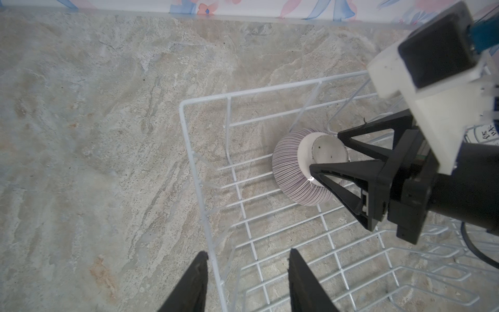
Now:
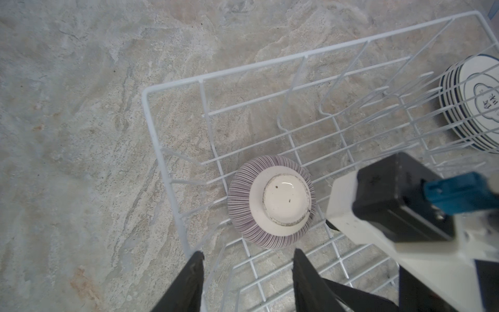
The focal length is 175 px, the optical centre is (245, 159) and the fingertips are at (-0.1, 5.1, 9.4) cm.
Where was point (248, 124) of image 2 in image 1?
[260, 136]
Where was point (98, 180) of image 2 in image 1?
[122, 177]
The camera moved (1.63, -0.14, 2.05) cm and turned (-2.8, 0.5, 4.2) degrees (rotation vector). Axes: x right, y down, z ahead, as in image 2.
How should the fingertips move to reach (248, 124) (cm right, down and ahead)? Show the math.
In image 1: (260, 136)
Lens distortion: small
Corrected for the turn = (260, 136) rotated by (2.8, -0.5, -4.2) degrees = (257, 126)
Disparity in x = 257 − 248 = 9 px, too small to triangulate
Depth by eye ≈ 27.7 cm
Right of the camera ≈ 0.4 cm
Down from the camera ≈ -5.3 cm
Offset = (right, down, depth) − fingertips = (0.4, -5.3, 27.7) − (-0.1, 5.1, 9.4) = (0.5, -10.4, 18.3) cm
Is that point where the fingertips would close? no
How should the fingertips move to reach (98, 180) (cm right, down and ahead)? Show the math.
In image 1: (122, 177)
Lens distortion: small
Corrected for the turn = (122, 177) rotated by (2.8, -0.5, -4.2) degrees = (122, 177)
Disparity in x = 122 − 98 = 24 px
Pixels from centre = 122 − 245 = -123 px
Depth = (focal length × move right − pixels from centre × move ahead) / disparity = (175 × 1.63 − (-123) × 2.05) / 24 = (285.25 − (-252.15)) / 24 = 537.4 / 24 = 22.4 cm
Right of the camera ≈ -18.8 cm
Down from the camera ≈ 2.4 cm
Offset = (right, down, depth) − fingertips = (-18.8, 2.4, 22.4) − (-0.1, 5.1, 9.4) = (-18.7, -2.7, 13.0) cm
Is that point where the fingertips would close? no
